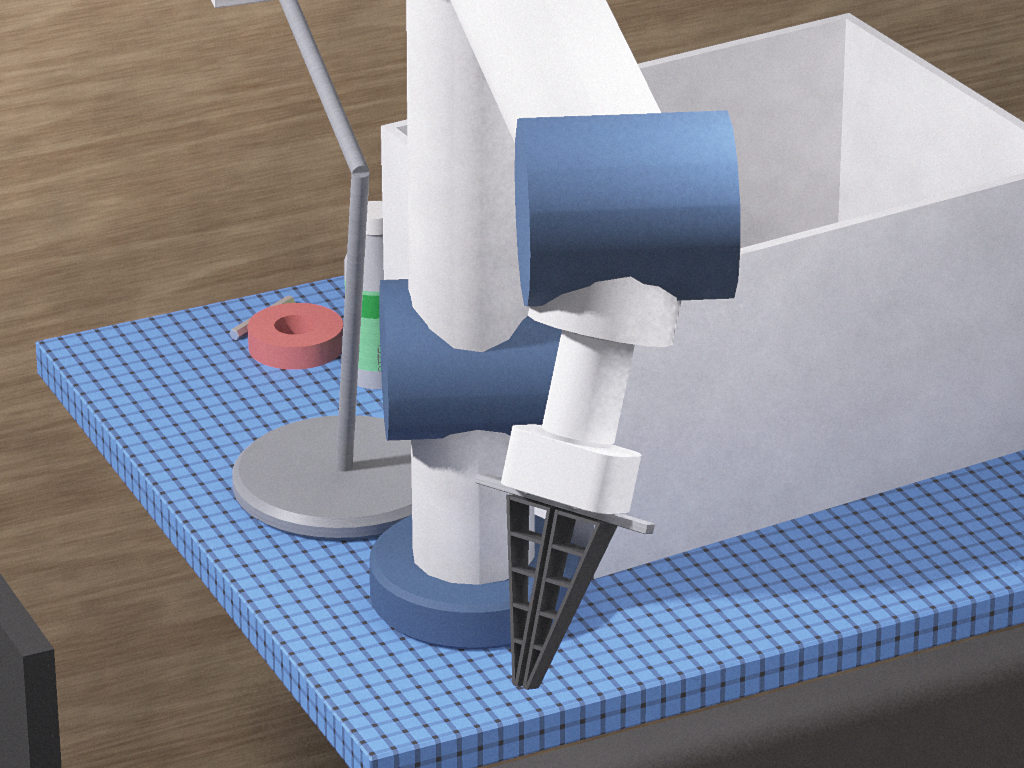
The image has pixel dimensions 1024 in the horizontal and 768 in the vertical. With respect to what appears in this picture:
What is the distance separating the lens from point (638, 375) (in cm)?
286.1

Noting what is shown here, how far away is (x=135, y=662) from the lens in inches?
148.39

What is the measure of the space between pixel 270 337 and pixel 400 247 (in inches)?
6.81

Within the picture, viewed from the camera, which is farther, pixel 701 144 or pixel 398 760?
pixel 398 760

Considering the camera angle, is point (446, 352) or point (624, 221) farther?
point (446, 352)

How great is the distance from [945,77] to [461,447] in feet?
1.77

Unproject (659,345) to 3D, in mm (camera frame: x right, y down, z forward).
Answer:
(82, -21, 2377)

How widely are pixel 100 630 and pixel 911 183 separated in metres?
0.94

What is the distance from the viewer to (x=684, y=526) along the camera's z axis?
9.645ft

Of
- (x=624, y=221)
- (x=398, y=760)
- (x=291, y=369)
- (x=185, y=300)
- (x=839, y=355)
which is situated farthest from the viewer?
(x=185, y=300)

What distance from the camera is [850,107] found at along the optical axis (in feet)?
10.60

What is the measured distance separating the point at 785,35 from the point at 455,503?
21.83 inches

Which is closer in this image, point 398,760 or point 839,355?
point 398,760

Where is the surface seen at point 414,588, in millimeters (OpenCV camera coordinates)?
(-65, 136, 2840)

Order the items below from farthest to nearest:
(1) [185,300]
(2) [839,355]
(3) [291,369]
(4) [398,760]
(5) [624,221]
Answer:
1. (1) [185,300]
2. (3) [291,369]
3. (2) [839,355]
4. (4) [398,760]
5. (5) [624,221]

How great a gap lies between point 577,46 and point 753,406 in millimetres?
554

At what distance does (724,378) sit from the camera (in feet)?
9.52

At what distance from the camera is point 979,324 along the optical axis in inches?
118.12

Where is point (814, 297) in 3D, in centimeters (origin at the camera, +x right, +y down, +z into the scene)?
(20.6, -5.9, 291.1)

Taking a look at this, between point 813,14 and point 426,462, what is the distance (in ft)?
3.57

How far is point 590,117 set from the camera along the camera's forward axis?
2.37m

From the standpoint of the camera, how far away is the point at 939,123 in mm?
3128

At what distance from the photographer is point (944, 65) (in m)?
3.87
